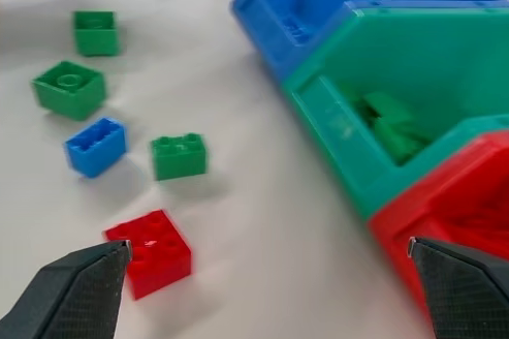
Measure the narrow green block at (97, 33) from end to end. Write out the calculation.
True size ≈ 3.1 cm
Edges: (74, 33), (118, 33)
Size in pixels = 118 - 74 = 44 px
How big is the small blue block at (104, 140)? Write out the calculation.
True size ≈ 3.7 cm
Edges: (72, 165), (123, 127)
Size in pixels = √((123 - 72)² + (165 - 127)²) = 64 px
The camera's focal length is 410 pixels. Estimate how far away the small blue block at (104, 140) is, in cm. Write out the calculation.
Depth = focal length × true size / size in pixels = 410 × 3.7 / 64 = 23.7 cm
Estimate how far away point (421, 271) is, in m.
0.100
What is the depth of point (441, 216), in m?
0.202
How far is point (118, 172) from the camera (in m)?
0.250
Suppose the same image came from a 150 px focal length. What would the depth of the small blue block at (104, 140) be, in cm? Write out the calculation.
Depth = focal length × true size / size in pixels = 150 × 3.7 / 64 = 8.7 cm
